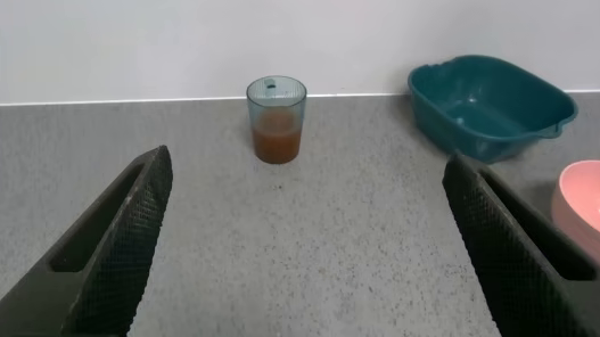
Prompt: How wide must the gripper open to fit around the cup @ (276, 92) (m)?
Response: 0.073 m

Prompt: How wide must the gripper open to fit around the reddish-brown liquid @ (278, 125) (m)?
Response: 0.069 m

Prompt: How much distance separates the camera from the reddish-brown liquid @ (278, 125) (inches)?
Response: 19.9 in

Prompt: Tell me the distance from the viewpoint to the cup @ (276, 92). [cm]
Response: 55.6 cm

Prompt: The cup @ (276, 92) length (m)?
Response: 0.129 m

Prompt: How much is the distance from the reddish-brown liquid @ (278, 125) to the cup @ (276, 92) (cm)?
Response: 7.6 cm

